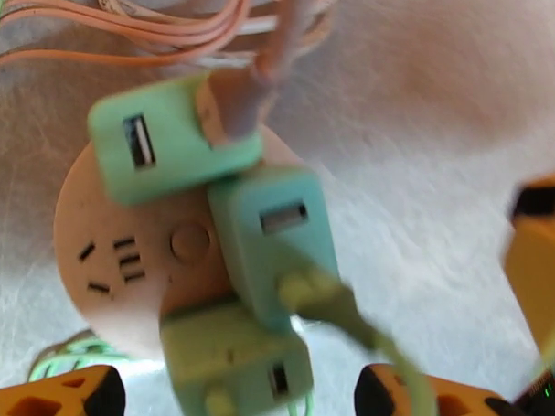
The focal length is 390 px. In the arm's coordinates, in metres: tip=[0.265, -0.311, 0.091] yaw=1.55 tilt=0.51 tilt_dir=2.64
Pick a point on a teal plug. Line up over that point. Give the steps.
Teal plug: at (154, 152)
Going straight down, the gripper lands at: (239, 370)
Offset right in the picture ≈ -0.020 m
Offset up in the picture ≈ 0.057 m
Picture right, in the arm's axes = (cos(yaw), sin(yaw)) = (cos(1.55), sin(1.55)) = (0.021, 1.000)
Picture up, in the arm's axes = (-sin(yaw), cos(yaw)) = (-1.000, 0.021)
Move = offset right · picture right + offset up · picture up = -0.020 · (0.021, 1.000) + 0.057 · (-1.000, 0.021) = (-0.057, -0.019) m
New position = tip + move = (0.265, -0.311) + (-0.057, -0.019) = (0.208, -0.330) m
Length of the move = √((-0.057)² + (-0.019)²) = 0.060 m
Already lined up (within 0.02 m)? 0.060 ≥ 0.02, so no
